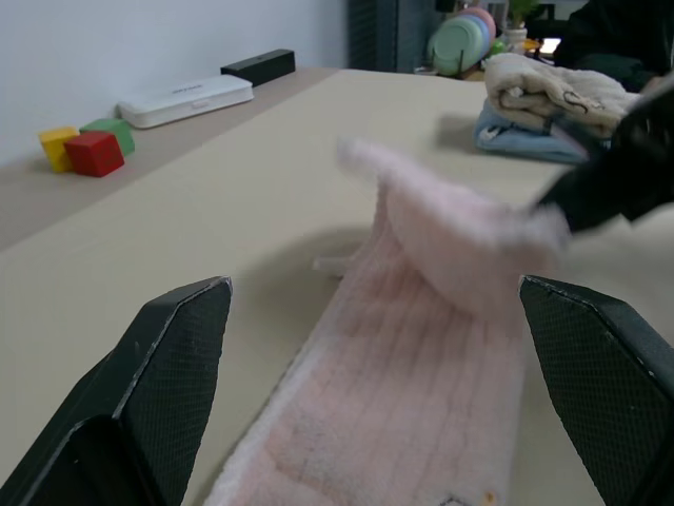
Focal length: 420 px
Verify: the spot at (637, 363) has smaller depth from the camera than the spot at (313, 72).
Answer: Yes
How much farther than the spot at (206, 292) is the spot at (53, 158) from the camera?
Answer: 0.387 m
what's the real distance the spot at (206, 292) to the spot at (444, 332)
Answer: 0.189 m
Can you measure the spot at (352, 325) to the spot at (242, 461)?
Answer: 0.100 m
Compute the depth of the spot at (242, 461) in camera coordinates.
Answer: 0.191 m
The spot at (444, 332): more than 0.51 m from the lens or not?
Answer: No
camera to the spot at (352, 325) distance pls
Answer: 0.257 m
